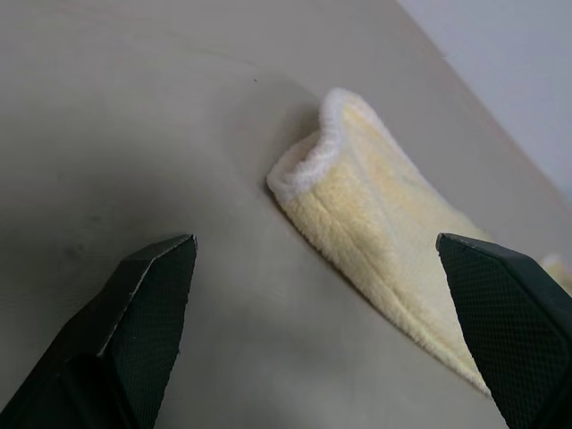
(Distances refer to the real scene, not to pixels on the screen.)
need distance the spot at pixel (79, 95) to the spot at pixel (522, 304) Answer: 13cm
What distance is the spot at pixel (256, 315) from the camera at? Answer: 11cm
From where this photo was taken, how far away is the spot at pixel (79, 95)? Answer: 11cm
